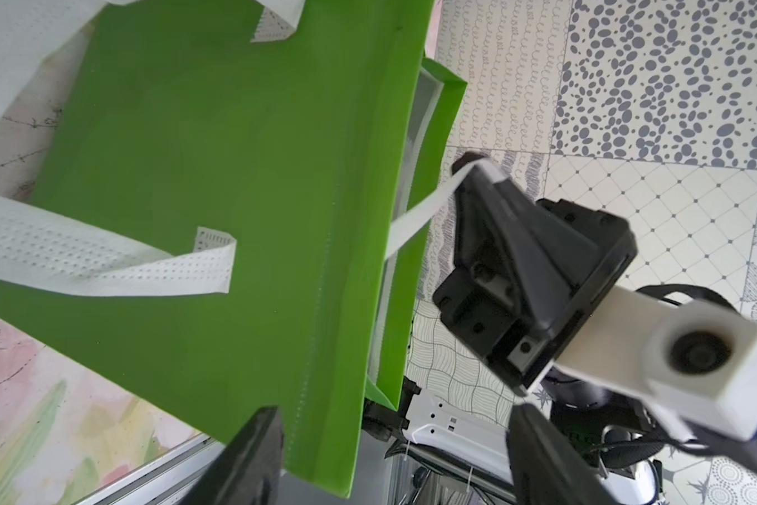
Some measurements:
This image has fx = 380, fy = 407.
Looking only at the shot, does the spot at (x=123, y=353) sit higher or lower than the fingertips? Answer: higher
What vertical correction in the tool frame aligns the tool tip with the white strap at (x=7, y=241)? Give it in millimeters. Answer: up: 25
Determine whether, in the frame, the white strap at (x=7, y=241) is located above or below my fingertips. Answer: above
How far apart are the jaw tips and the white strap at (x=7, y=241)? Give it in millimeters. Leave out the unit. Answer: 138
